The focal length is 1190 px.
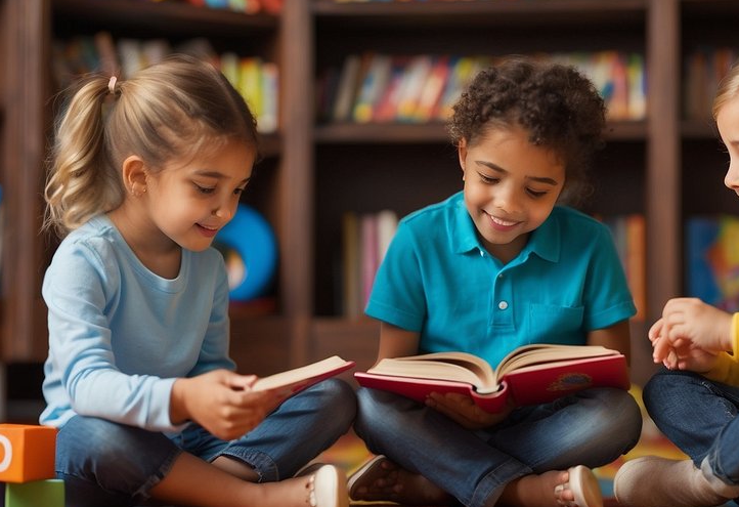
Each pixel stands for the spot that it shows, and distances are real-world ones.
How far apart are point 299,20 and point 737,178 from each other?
4.92 feet

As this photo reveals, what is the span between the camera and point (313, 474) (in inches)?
49.7

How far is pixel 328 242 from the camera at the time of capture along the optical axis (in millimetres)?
2896

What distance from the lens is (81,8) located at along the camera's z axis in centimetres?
262

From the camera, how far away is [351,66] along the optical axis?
2750 mm

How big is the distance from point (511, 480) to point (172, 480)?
0.38m

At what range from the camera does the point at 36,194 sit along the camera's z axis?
8.22ft

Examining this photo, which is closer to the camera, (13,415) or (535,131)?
(535,131)

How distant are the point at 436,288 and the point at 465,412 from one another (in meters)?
0.20

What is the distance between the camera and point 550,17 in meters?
2.67

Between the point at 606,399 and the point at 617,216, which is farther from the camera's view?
the point at 617,216

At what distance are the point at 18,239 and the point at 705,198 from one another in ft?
5.09

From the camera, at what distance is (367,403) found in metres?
1.42

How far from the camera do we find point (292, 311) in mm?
2626

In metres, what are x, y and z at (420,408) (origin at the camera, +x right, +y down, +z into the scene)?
(0.06, 0.18, 1.40)

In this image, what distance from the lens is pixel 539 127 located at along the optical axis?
1.42 metres

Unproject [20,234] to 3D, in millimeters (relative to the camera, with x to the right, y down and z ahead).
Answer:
(-717, -39, 2513)

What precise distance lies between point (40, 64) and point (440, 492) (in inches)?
59.1

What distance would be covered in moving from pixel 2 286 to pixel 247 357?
533mm

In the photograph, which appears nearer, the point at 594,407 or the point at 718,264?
the point at 594,407

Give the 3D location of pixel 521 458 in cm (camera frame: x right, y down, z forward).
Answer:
(18, 25, 142)
